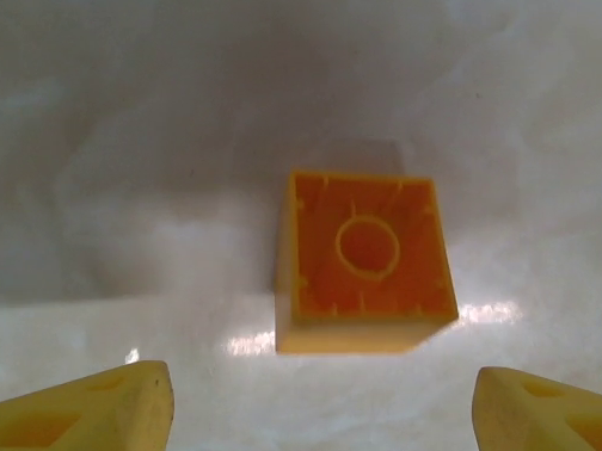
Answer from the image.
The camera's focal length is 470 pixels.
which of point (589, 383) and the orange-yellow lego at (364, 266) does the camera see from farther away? Point (589, 383)
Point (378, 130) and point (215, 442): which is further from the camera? Point (215, 442)
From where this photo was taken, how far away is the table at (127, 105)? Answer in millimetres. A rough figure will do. ~96 millimetres
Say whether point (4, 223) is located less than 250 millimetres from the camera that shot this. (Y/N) Y
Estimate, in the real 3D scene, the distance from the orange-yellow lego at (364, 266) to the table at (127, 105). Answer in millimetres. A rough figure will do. ~58 millimetres
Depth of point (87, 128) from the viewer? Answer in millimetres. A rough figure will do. ~96 millimetres
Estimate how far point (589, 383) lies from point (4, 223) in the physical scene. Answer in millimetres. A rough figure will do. ~164 millimetres
